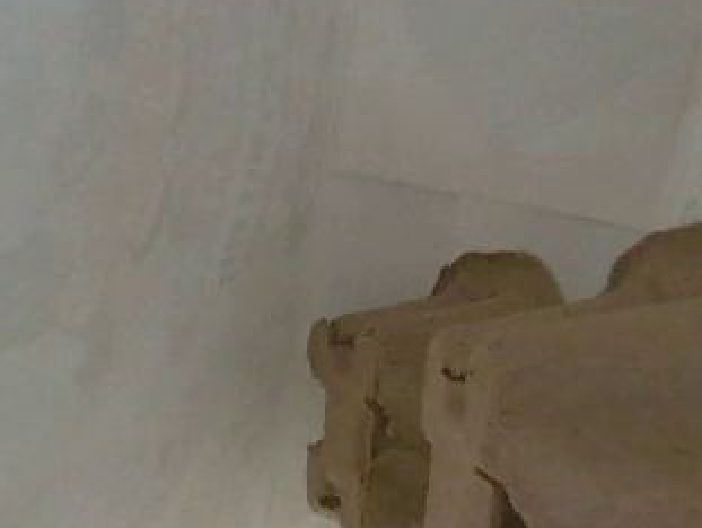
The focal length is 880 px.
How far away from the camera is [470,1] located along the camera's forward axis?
0.959ft

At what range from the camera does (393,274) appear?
0.994 ft

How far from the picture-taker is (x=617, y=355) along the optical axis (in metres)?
0.121

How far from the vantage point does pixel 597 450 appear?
0.384 feet

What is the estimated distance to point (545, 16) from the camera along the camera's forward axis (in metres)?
0.289

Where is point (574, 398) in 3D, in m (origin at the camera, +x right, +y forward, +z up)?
(0.031, 0.119, -0.019)

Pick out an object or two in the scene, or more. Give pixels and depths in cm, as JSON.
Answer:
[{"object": "brown pulp cup carrier", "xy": [664, 481], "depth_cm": 11.6}]

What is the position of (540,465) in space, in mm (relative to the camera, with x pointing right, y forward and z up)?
(26, 117, -28)

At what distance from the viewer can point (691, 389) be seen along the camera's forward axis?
4.64 inches

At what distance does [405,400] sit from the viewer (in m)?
0.215

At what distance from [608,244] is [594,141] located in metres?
0.034

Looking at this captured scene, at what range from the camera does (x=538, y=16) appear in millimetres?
289

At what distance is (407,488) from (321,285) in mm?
106
